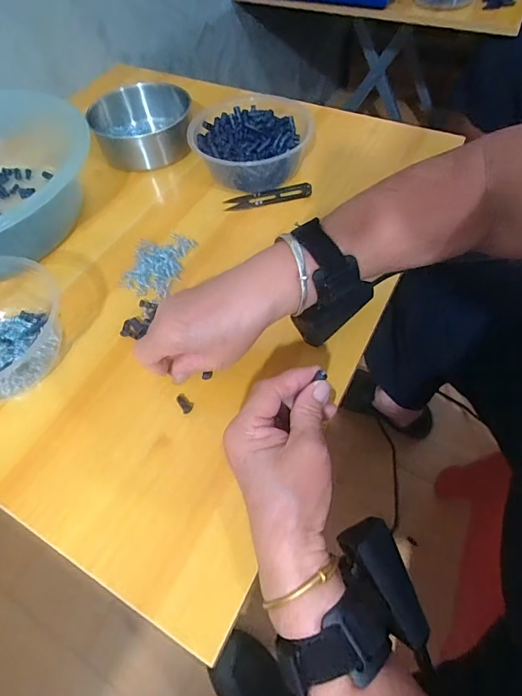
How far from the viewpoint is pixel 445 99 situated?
1.053 metres

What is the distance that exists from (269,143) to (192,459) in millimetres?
351

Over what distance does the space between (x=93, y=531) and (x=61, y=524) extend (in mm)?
24

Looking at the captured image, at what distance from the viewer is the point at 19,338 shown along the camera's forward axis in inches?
14.99

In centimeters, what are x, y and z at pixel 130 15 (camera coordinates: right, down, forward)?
(-20.4, -52.1, 61.9)

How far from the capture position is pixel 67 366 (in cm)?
37.2

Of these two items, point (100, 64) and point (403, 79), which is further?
point (403, 79)

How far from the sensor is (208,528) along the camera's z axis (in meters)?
0.297

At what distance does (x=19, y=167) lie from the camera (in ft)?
1.696

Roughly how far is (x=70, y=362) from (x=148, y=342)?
10.7 centimetres

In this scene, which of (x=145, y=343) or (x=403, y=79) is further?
(x=403, y=79)

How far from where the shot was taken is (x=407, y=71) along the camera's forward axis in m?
0.979

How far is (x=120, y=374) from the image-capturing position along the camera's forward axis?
0.365 metres

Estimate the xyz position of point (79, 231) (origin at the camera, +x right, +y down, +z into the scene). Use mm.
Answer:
(-201, -131, 462)

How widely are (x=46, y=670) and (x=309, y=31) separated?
4.375ft

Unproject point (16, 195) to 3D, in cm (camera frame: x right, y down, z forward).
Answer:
(-28.9, -18.1, 49.0)

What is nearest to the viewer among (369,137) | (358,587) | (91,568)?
(358,587)

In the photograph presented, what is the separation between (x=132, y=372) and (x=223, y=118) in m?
0.322

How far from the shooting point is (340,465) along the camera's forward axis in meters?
0.767

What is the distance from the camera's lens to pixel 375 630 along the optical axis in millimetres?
236

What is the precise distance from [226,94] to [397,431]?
62.6 cm

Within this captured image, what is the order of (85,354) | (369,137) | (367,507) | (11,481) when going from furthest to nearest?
(367,507) → (369,137) → (85,354) → (11,481)

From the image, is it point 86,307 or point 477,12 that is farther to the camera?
point 477,12
